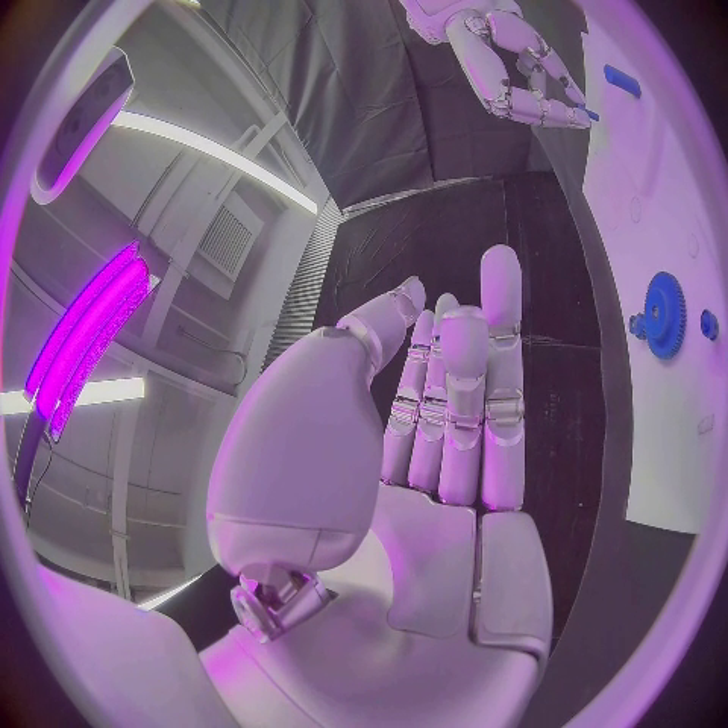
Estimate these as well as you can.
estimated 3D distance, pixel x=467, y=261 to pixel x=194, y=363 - 171 cm
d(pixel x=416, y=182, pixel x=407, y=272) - 53 cm
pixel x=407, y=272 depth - 88 cm
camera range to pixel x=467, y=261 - 76 cm
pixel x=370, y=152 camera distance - 91 cm
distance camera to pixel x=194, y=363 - 115 cm
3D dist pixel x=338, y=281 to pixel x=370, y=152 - 62 cm
